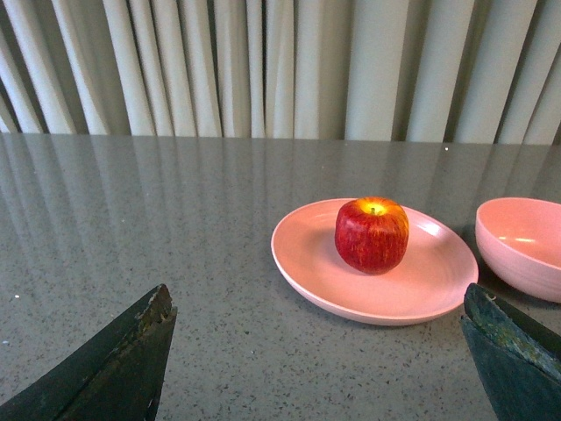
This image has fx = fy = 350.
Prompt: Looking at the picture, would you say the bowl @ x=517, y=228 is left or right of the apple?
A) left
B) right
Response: B

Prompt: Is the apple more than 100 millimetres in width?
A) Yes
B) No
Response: B

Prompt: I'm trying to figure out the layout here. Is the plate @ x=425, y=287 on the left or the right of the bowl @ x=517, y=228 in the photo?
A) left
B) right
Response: A

